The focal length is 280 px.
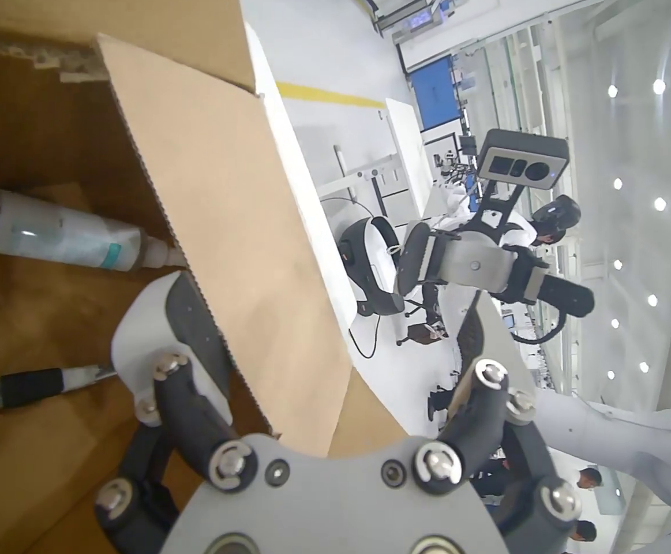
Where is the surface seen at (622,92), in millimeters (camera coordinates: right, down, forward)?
(4572, -2952, 3862)

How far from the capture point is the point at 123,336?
0.253 ft

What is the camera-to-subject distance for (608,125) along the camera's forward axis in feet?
13.880

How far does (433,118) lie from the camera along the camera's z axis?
5.517m

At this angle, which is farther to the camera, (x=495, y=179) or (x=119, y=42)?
(x=495, y=179)

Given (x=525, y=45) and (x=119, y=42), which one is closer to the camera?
(x=119, y=42)

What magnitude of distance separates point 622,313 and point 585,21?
192.48 inches

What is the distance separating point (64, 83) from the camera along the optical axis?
10.3cm

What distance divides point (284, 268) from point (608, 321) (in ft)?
22.297

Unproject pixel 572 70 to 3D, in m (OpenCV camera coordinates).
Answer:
(4.025, -3.517, 4.266)

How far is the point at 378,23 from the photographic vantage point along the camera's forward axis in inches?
157.77

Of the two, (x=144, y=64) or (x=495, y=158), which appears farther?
(x=495, y=158)

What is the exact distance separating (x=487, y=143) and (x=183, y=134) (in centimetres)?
22.8

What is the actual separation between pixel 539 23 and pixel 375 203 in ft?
13.123

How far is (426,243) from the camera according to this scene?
0.218m

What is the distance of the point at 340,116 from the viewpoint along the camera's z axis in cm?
250.2

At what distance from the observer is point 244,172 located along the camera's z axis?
0.508 feet
